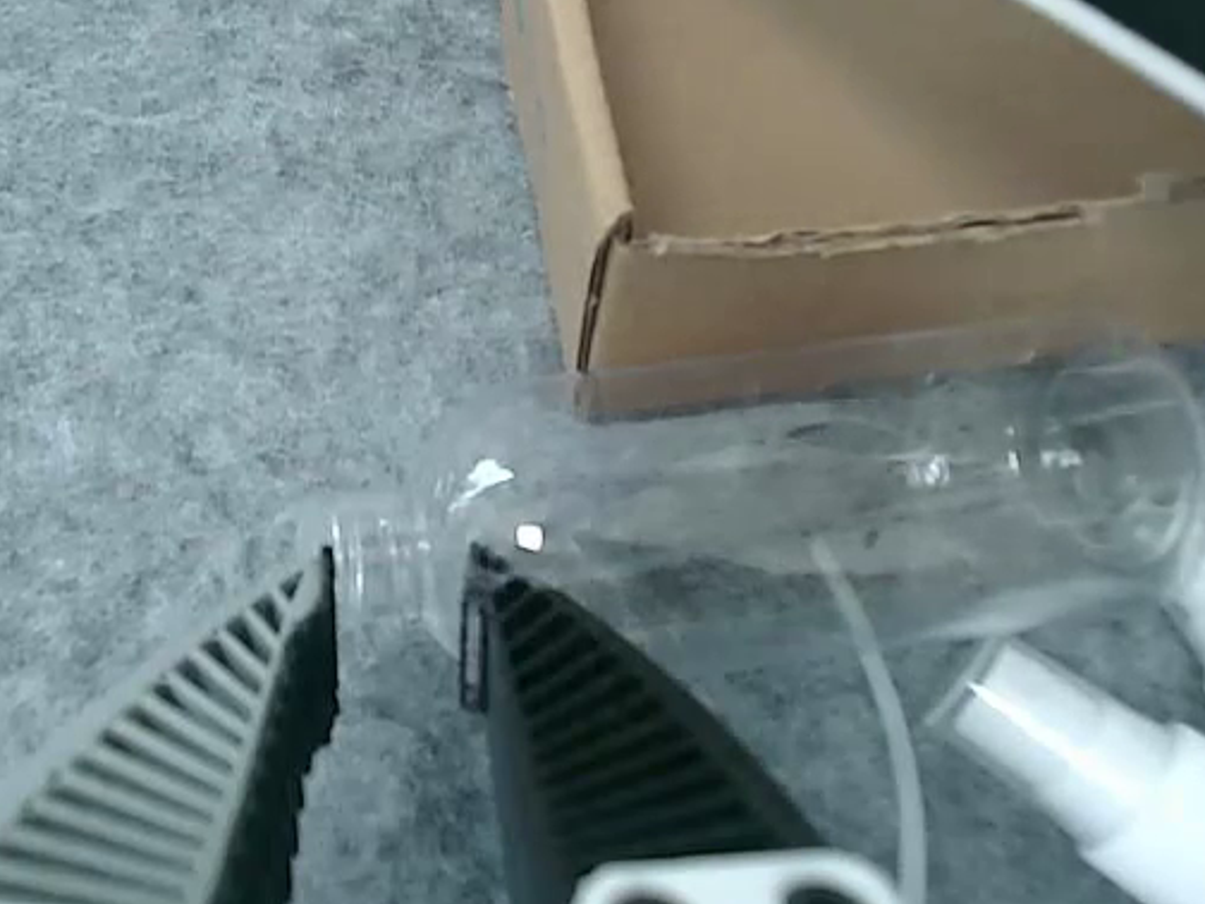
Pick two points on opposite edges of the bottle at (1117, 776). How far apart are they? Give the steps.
Real size ≈ 1.8 cm
Edges: (1073, 836), (1157, 725)
Size in pixels = √((1157 − 1073)² + (836 − 725)²) = 139 px
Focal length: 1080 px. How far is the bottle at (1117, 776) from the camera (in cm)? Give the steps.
Distance from the camera = focal length × real size / size in pixels = 1080 × 1.8 / 139 = 14.0 cm
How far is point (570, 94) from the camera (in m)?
0.137
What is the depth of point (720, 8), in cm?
22.0
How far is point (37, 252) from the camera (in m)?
0.207
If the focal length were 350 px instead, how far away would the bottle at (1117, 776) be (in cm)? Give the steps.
Distance from the camera = focal length × real size / size in pixels = 350 × 1.8 / 139 = 4.5 cm
